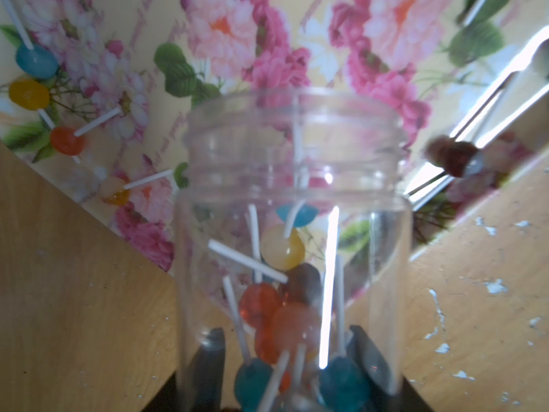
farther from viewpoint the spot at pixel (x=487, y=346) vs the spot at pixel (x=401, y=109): The spot at pixel (x=487, y=346).
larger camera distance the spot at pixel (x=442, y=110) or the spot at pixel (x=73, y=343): The spot at pixel (x=73, y=343).
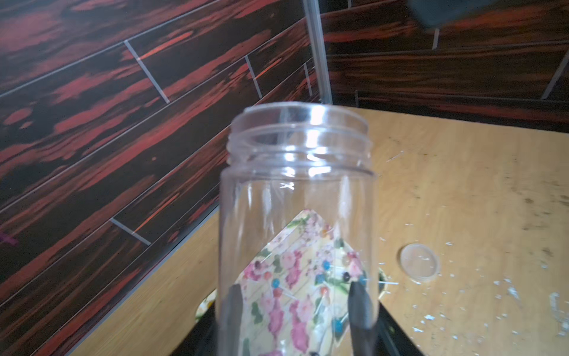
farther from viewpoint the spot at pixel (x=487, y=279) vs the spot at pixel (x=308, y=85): The spot at pixel (x=308, y=85).
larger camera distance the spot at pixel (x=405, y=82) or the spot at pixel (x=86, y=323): The spot at pixel (x=405, y=82).
